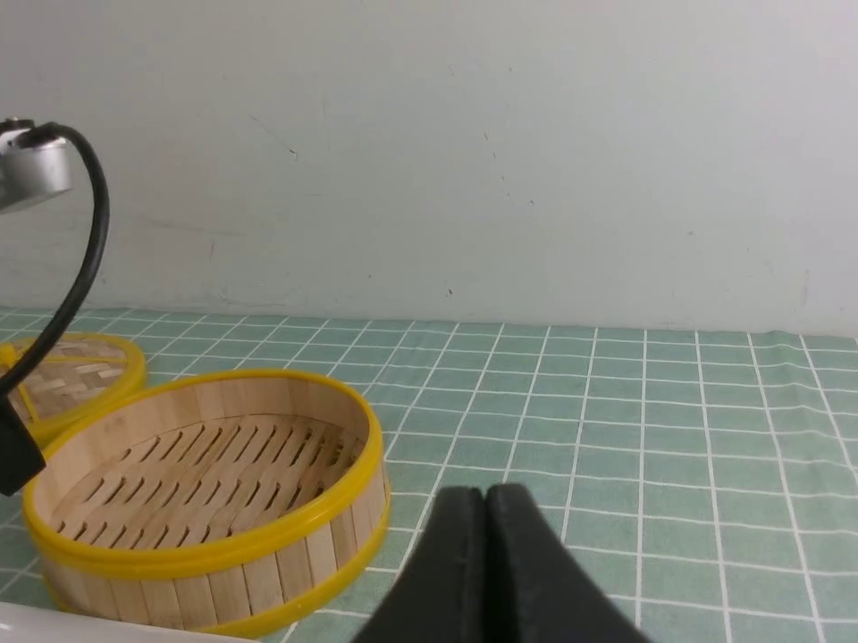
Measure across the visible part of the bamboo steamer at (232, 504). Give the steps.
True span ≈ 21.8 cm
Edges: (25, 517), (388, 495)
Span in pixels = √((388 - 25)² + (517 - 495)²) = 364 px
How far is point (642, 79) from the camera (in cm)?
72.2
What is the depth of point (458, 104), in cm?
77.7
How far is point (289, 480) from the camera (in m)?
0.56
